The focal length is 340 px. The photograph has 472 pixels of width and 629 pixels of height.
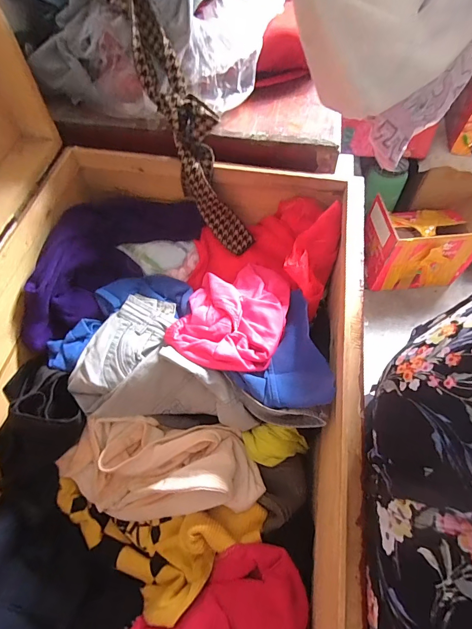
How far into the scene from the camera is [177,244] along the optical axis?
0.562 metres

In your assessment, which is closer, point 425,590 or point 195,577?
point 425,590

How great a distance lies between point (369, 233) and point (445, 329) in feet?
4.718

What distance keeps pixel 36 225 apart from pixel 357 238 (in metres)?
0.433

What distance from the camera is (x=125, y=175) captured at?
0.538 meters

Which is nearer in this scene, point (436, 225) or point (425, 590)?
point (425, 590)

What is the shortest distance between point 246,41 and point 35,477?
0.714m

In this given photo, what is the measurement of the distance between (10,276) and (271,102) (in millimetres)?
469

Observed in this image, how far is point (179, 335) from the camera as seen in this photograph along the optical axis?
45.0 centimetres

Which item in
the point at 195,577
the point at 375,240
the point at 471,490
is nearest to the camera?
the point at 471,490

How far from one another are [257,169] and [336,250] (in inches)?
6.54

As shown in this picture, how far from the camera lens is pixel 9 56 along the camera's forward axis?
43.1cm

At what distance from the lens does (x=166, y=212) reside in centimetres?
56.9

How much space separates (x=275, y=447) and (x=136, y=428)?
208mm

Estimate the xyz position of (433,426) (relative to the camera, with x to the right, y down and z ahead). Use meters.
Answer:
(0.126, 0.072, 0.217)

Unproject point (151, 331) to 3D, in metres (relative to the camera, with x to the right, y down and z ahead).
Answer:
(-0.120, 0.024, 0.477)

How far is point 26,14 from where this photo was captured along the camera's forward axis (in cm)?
50.3

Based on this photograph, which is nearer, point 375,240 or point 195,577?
point 195,577

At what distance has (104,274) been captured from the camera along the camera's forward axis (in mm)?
513

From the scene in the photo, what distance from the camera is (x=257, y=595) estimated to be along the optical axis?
359 mm

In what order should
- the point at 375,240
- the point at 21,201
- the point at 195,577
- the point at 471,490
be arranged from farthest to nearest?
the point at 375,240 → the point at 21,201 → the point at 195,577 → the point at 471,490

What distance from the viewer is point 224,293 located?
0.472m

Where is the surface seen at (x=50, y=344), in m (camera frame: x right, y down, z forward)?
(-0.271, 0.044, 0.488)
